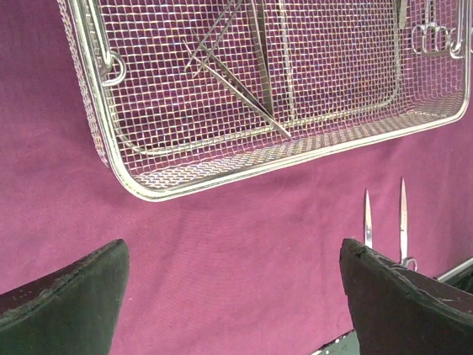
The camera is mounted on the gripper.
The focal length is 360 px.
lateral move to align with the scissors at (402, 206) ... right: 20 centimetres
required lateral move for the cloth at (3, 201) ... left
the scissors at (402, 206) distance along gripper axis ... 19 centimetres
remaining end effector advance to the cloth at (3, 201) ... 6 centimetres
